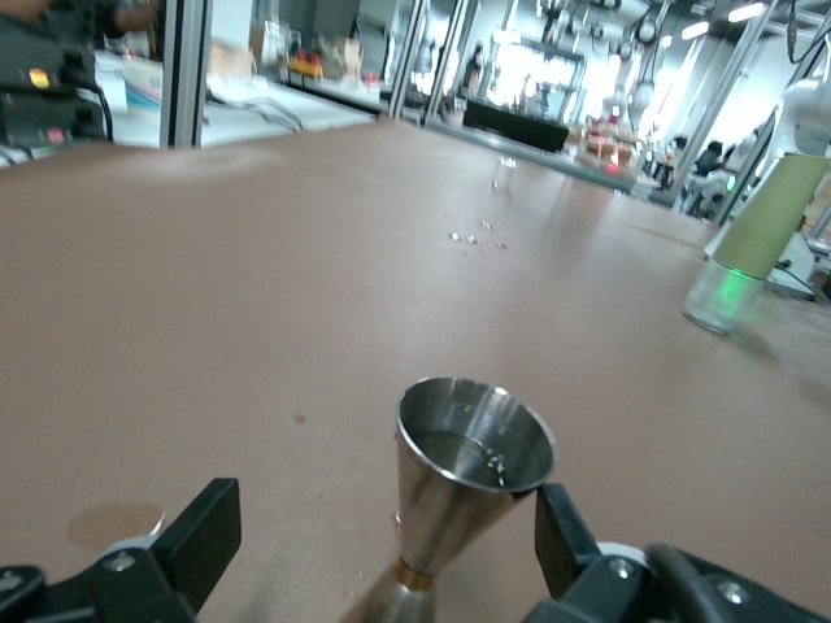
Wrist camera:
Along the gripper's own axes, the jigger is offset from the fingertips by 0.03 m right, 0.01 m up and 0.01 m forward.
